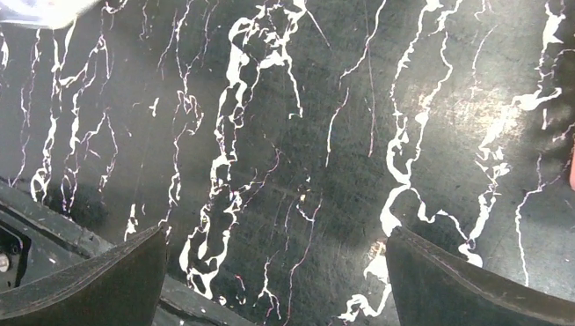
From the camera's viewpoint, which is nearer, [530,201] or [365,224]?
[530,201]

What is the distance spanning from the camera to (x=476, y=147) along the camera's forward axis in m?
0.224

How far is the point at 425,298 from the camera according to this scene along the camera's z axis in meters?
0.107

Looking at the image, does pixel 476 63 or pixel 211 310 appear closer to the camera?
pixel 476 63

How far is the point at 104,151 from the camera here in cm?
34.8

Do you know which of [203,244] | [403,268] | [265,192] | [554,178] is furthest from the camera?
[203,244]

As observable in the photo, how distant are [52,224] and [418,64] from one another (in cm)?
37.0

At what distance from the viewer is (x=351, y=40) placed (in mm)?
257

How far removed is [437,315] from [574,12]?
0.645 ft

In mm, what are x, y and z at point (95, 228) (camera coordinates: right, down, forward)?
(-181, 62, 351)

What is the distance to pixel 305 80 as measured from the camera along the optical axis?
269 mm

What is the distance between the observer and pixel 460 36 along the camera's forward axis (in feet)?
0.755

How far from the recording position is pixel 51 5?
38.2 centimetres

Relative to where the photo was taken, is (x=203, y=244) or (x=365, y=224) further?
(x=203, y=244)

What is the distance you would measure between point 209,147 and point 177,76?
0.067 meters

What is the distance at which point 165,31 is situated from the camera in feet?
1.054

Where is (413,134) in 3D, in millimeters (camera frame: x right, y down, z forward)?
(78, -17, 239)

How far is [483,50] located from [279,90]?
13.1cm

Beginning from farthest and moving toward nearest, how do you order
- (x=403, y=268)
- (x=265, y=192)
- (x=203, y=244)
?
(x=203, y=244), (x=265, y=192), (x=403, y=268)

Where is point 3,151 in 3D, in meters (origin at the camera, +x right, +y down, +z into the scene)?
(-0.316, -0.013, 0.413)

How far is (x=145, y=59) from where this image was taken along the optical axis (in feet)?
1.082

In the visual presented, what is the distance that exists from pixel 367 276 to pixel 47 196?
1.077 ft

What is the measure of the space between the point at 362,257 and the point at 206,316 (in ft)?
0.462
